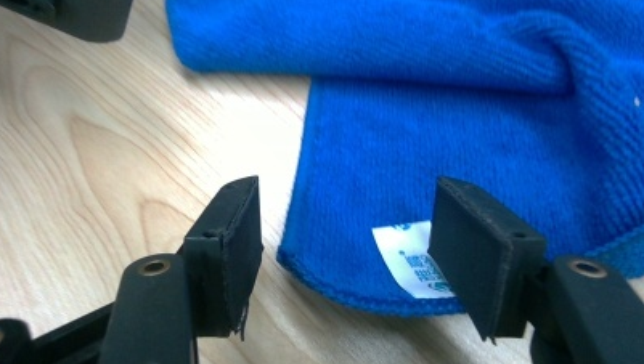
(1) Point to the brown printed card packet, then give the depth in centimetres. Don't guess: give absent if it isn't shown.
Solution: absent
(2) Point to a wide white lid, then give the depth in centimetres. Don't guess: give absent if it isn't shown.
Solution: absent
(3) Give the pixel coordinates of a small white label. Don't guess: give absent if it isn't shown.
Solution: (411, 258)
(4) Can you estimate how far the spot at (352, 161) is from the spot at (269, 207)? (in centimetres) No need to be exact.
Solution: 3 cm
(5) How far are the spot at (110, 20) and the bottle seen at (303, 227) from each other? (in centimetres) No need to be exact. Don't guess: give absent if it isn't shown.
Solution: absent
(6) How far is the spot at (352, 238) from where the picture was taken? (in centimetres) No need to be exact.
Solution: 10 cm
